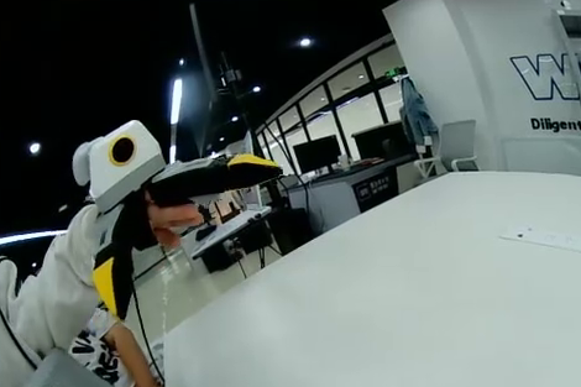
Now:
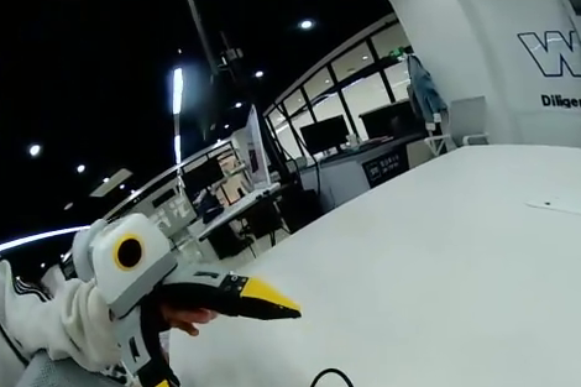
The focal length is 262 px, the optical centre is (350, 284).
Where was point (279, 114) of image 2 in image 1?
[274, 129]
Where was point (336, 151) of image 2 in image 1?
[328, 171]
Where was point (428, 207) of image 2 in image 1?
[410, 235]
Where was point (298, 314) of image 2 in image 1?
moved
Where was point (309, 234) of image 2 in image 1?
[299, 257]
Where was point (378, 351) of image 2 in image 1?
[355, 369]
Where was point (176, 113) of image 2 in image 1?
[173, 122]
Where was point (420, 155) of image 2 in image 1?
[410, 178]
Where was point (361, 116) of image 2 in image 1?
[354, 136]
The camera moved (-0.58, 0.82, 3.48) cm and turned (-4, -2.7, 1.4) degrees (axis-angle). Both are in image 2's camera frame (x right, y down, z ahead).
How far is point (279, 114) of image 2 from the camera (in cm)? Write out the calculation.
In image 1: (274, 129)
Lens distortion: too large to triangulate
Depth by eye ≈ 454.9 cm
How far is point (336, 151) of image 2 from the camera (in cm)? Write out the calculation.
In image 1: (328, 171)
Lens distortion: too large to triangulate
Depth by eye ≈ 261.0 cm
